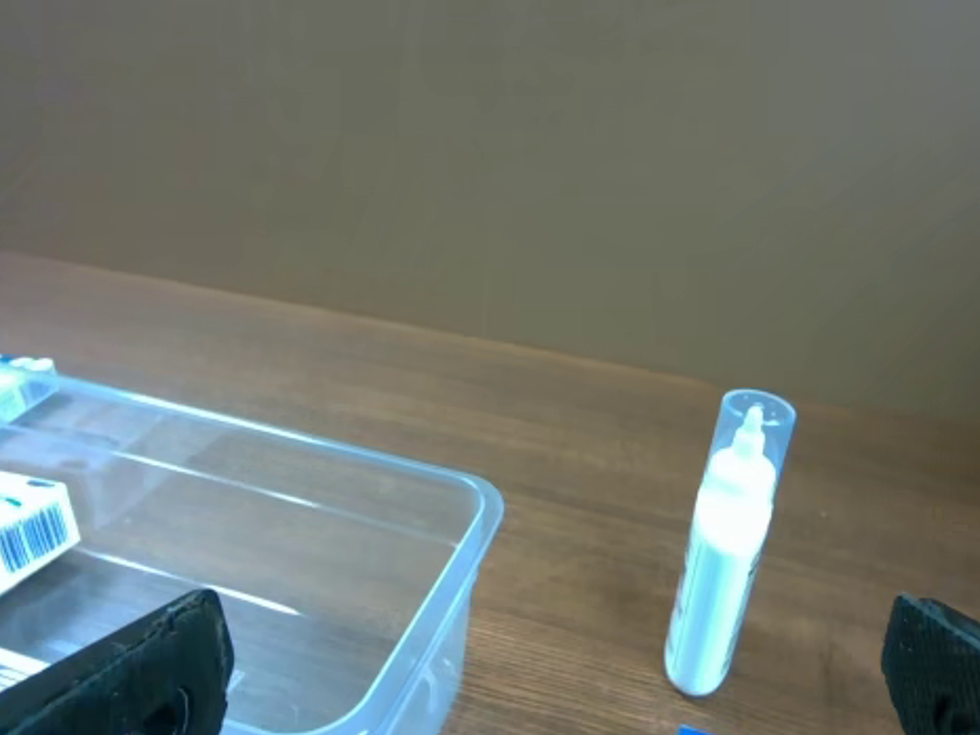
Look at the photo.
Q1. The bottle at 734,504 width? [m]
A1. It measures about 0.03 metres.

